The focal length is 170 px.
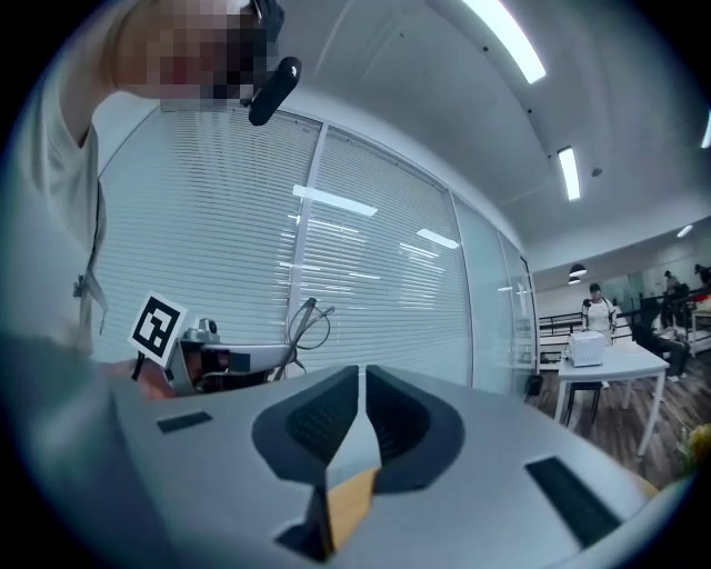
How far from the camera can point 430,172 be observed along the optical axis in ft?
3.685

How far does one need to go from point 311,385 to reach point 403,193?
111.5cm

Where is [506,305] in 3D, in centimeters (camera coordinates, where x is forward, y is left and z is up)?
(145.1, -154.9, -21.8)

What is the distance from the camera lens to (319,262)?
610 mm

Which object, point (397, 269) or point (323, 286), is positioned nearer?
point (323, 286)

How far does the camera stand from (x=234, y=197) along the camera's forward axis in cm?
49.9

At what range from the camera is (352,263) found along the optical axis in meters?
0.678

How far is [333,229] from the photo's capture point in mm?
666

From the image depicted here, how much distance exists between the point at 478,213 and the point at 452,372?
63.80 inches

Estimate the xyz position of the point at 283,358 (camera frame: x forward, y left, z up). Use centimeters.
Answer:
(17.4, 8.8, -8.5)

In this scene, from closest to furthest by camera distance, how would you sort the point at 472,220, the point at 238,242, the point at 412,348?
the point at 238,242 → the point at 412,348 → the point at 472,220

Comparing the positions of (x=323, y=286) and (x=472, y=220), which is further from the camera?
(x=472, y=220)

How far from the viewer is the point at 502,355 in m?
1.251

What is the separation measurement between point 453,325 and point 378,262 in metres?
0.625

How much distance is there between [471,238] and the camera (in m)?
1.262

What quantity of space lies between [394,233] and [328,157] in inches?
20.88

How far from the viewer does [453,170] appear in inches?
57.22
